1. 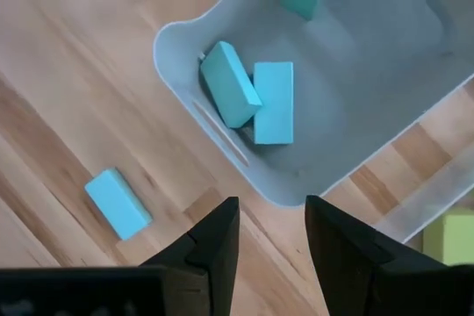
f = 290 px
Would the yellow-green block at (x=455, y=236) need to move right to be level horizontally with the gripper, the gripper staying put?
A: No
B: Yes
A
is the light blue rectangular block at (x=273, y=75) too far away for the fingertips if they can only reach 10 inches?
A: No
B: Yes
A
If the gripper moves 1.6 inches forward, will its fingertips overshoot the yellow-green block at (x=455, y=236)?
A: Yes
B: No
B
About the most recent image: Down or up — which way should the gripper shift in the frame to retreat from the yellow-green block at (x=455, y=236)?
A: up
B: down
A
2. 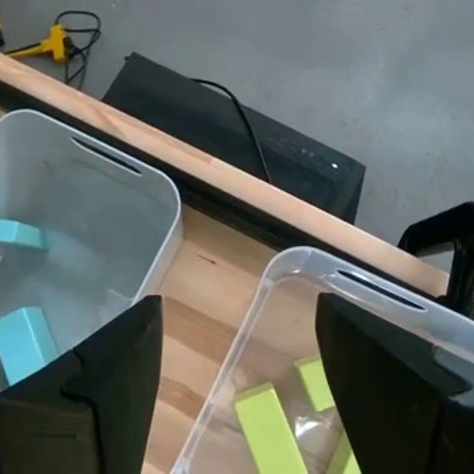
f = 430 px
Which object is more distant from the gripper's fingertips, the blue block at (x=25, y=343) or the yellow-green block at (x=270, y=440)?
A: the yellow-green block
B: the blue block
B
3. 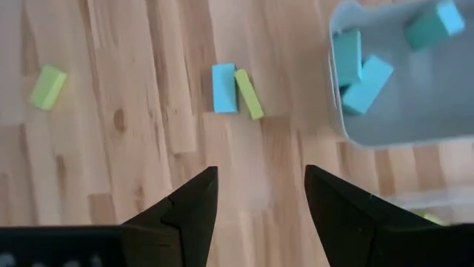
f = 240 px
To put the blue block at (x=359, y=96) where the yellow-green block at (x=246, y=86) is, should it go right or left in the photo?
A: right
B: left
B
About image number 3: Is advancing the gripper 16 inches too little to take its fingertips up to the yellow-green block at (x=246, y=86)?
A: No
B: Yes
A
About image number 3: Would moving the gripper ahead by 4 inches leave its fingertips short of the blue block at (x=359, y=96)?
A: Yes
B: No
A
